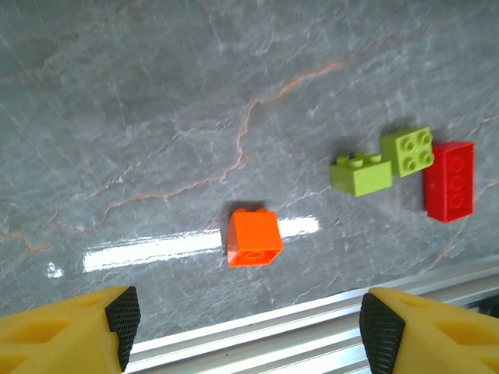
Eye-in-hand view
In a left-to-right scan of the image, is the red brick @ (450, 181) met after or before the midpoint?
After

To keep the red brick @ (450, 181) in the shot while discarding one half, left or right, which half goes?
Left

